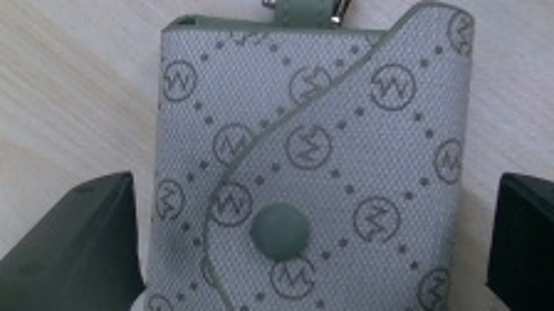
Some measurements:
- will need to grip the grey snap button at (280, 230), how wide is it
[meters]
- 0.010 m
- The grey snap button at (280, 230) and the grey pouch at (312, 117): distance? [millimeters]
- 22 mm
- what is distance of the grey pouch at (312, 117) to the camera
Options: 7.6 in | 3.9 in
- 3.9 in
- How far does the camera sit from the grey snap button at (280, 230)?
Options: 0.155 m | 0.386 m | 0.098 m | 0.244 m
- 0.098 m
